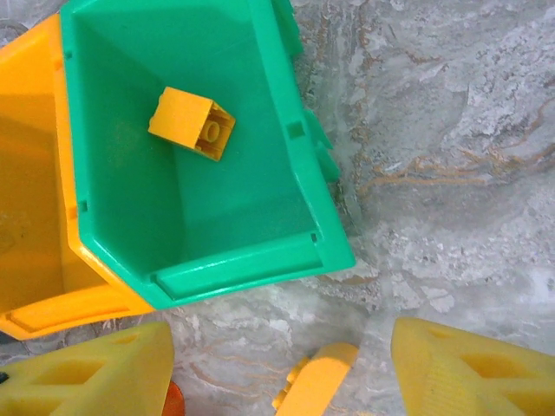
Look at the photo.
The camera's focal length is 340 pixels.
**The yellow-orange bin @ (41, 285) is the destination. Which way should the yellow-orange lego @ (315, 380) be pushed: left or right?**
Left

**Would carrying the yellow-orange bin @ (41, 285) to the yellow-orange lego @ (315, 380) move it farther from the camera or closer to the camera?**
Closer

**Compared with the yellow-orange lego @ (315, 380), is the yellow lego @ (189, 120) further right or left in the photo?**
Left

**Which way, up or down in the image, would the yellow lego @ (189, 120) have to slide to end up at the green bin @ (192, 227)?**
Down

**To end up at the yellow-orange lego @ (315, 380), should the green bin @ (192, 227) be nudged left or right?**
Right

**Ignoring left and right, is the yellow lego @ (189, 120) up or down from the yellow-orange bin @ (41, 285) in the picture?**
Up

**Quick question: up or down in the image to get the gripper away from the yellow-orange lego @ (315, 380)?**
Up

